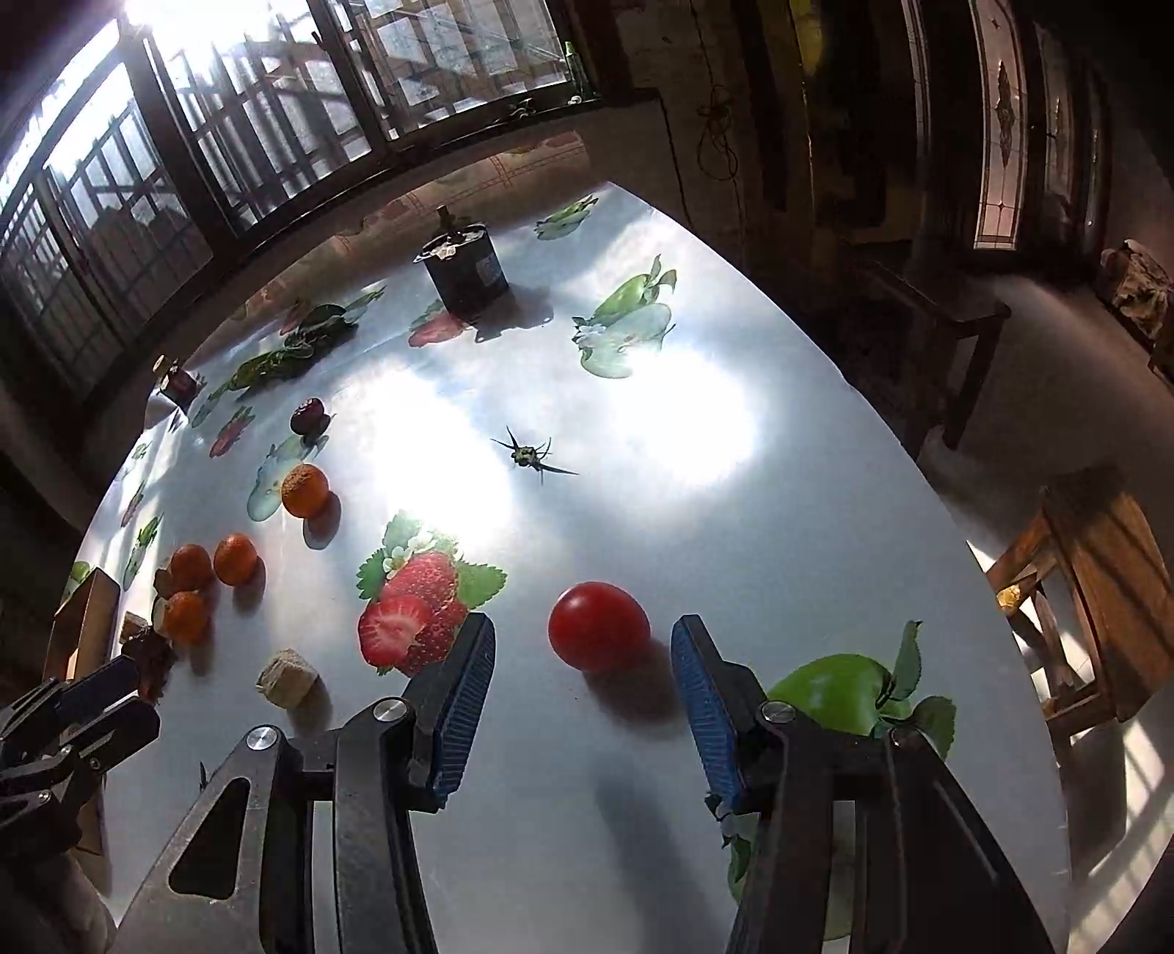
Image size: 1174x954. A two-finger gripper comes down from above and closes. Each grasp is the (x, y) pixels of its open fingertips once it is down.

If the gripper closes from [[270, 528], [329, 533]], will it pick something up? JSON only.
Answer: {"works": false, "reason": "slips"}

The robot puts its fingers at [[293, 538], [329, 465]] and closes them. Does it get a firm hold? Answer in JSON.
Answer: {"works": true}

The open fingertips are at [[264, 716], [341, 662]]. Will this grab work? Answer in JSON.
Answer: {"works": true}

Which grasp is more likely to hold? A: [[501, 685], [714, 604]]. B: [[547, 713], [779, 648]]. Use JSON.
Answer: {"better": "A", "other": "slips"}

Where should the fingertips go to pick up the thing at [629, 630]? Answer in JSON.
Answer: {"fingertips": [[536, 681], [670, 597]]}

